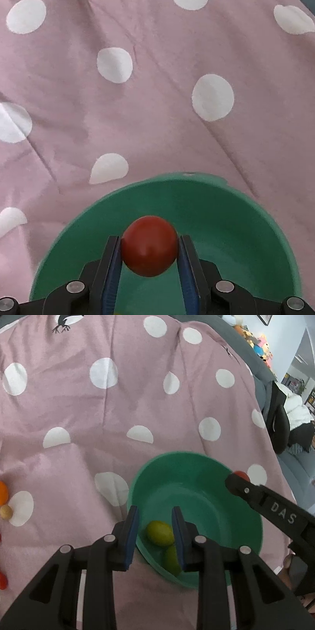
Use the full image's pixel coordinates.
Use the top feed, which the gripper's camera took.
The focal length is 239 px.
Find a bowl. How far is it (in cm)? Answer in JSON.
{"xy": [267, 225], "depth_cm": 14.4}
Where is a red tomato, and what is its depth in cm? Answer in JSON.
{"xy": [150, 246], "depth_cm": 10.7}
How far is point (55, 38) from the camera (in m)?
0.30
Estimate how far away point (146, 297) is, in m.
0.22
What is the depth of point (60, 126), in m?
0.36
